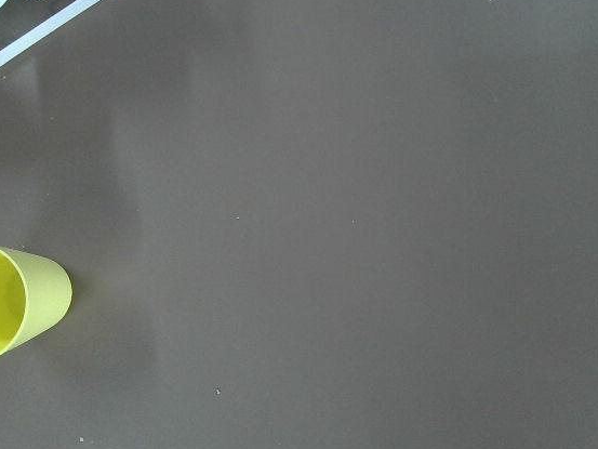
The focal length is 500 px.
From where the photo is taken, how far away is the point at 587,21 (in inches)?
15.70

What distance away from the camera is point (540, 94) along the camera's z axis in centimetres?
39.6

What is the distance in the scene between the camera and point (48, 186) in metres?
0.397

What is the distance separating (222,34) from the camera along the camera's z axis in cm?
40.2

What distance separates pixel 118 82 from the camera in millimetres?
401

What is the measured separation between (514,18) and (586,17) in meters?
0.059

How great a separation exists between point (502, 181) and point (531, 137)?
4.2 cm

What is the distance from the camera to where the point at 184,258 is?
1.287 feet

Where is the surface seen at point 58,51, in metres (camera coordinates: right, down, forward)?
(-0.192, -0.139, 0.403)

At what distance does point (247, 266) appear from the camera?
391mm

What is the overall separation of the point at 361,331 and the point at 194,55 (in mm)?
255

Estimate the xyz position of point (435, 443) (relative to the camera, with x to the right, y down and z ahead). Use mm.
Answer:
(103, 165, 382)

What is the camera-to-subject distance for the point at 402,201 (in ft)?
1.287

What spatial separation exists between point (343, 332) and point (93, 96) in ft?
0.887
